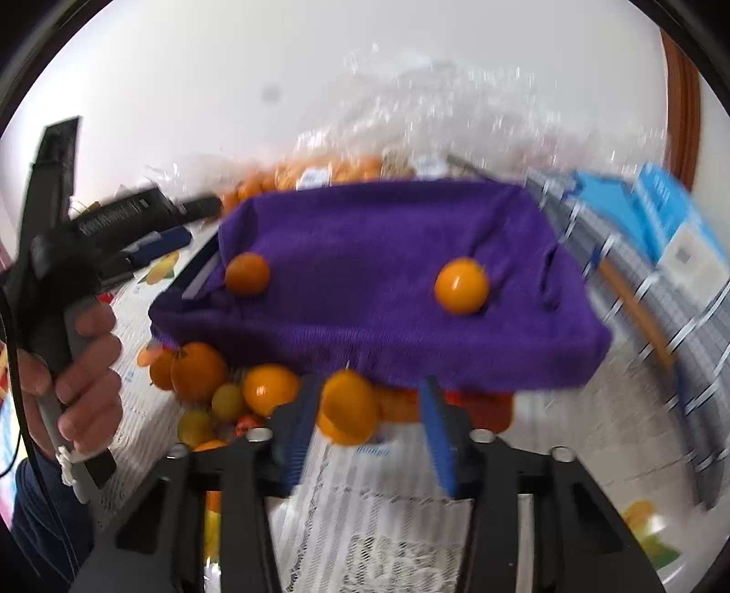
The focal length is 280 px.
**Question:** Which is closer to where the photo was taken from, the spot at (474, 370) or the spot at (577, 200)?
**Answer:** The spot at (474, 370)

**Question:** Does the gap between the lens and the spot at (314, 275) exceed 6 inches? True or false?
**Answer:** True

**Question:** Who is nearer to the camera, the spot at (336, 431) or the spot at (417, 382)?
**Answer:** The spot at (336, 431)

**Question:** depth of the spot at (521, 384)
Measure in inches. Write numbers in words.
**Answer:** Five inches

